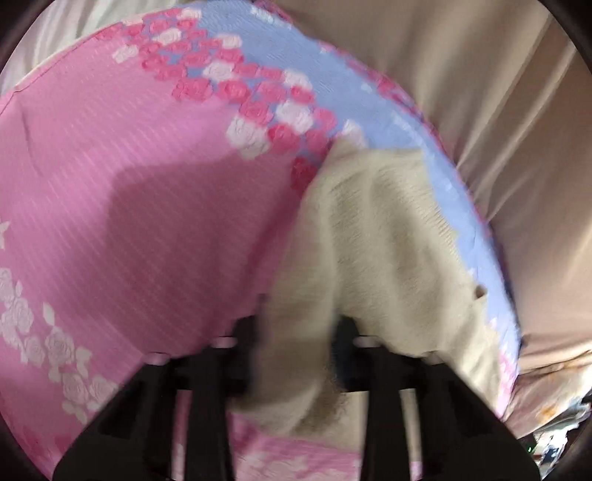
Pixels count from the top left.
How far does the camera sit from the bedspread at 148,207, in metres? A rough figure will do. Digits only. -> 0.12
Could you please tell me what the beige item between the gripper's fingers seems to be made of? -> Soft fabric
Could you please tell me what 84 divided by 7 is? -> Twelve
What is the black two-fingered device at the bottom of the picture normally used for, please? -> Gripping and holding objects
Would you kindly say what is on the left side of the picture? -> It is a pink cloth with a floral pattern.
